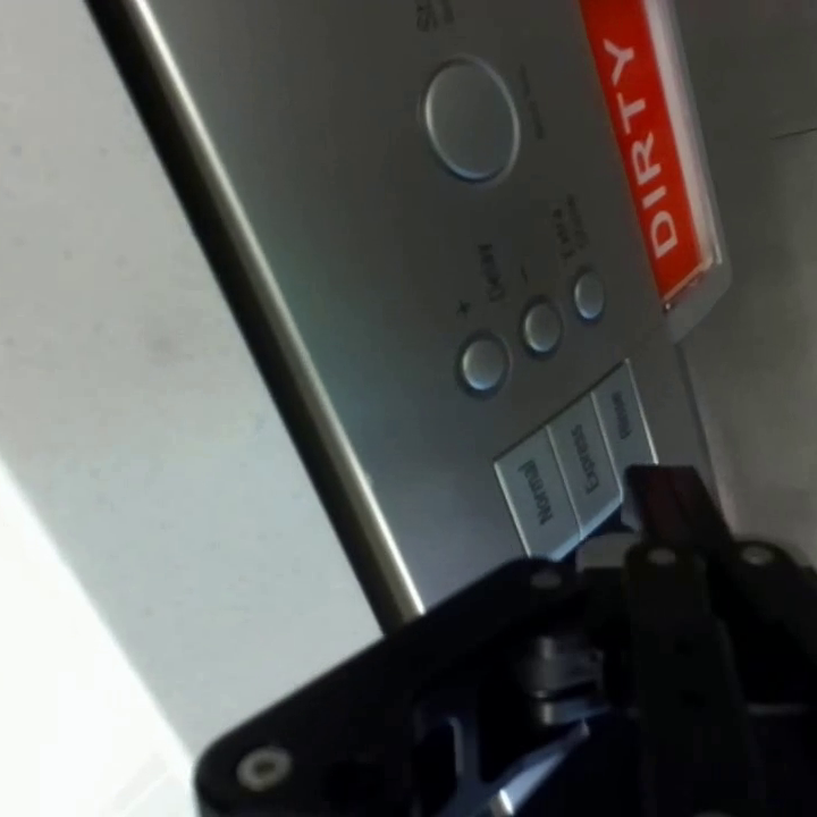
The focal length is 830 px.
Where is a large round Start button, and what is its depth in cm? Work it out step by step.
Location: (469, 111)
Edges: (451, 62), (489, 177)
Apparent span = √((489 - 451)² + (177 - 62)²) = 121 px
Actual span ≈ 2.1 cm
Distance from the camera = focal length · actual span / apparent span = 830 · 2.1 / 121 = 14.4 cm
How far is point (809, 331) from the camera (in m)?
0.923
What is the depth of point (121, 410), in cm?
11.2
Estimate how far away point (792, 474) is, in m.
1.029
